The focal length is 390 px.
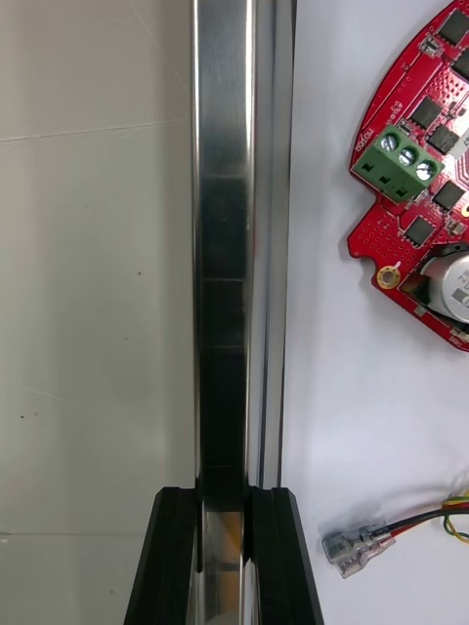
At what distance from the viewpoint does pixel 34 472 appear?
12.2 cm

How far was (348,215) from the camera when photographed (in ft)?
0.33

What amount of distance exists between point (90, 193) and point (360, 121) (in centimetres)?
6.9

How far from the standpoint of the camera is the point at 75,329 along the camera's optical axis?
0.11m

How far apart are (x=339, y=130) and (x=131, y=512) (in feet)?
0.42

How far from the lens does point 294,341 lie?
0.11 meters

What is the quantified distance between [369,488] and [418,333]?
0.173 ft

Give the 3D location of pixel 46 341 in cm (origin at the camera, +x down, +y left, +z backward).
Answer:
(0.8, 5.1, -10.9)

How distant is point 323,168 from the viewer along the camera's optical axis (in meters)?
0.10

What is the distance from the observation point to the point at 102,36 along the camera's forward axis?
8.9 cm

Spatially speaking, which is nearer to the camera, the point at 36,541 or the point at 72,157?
the point at 72,157

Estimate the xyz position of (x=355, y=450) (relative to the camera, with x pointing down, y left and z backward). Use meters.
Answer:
(0.042, -0.039, -0.117)

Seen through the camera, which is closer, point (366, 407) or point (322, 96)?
point (322, 96)

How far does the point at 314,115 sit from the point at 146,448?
10.4 cm

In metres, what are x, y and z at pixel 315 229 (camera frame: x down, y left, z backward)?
(-0.021, -0.023, -0.100)

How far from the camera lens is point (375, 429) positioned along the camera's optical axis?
0.12 meters

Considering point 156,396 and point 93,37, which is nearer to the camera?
point 93,37

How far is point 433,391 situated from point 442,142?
68mm

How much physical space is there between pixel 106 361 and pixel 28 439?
1.49 inches

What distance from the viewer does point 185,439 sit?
11.9 cm

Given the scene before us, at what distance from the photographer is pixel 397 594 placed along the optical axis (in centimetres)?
13.4
